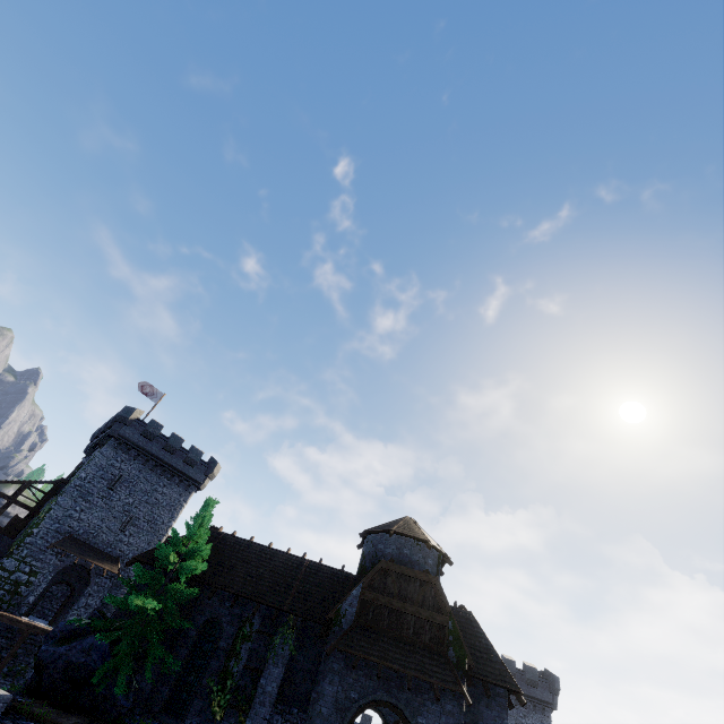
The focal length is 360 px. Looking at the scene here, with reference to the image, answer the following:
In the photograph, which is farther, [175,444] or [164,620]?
[175,444]

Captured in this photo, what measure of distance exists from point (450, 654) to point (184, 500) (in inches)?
1217

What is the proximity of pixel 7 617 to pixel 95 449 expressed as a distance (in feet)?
53.2

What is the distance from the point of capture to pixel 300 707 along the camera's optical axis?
17.5 metres

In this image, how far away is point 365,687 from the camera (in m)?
15.9

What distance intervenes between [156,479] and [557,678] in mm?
51351

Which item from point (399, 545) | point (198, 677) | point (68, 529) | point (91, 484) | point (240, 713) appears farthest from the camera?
point (91, 484)

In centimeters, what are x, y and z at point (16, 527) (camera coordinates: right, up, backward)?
(-2924, -1402, -3062)

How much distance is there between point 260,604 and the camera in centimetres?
2011

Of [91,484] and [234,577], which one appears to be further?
[91,484]

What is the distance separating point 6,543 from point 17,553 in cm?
233

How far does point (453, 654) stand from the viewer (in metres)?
16.7

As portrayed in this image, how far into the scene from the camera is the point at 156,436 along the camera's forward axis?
37.1m

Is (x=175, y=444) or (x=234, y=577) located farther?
(x=175, y=444)

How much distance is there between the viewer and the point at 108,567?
1229 inches

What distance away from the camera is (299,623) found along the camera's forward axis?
64.3ft

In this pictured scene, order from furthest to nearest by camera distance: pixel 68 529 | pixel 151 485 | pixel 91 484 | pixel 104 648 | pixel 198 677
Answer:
1. pixel 151 485
2. pixel 91 484
3. pixel 68 529
4. pixel 198 677
5. pixel 104 648

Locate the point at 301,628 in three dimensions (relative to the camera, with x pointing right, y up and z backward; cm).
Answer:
(-328, -1444, -1962)

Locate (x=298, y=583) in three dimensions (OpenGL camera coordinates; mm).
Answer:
(-3793, -13126, -21484)

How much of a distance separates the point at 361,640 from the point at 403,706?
2821 mm

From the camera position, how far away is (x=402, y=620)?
1762 cm

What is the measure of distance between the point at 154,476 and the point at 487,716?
3351 centimetres

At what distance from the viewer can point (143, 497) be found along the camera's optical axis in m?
35.3
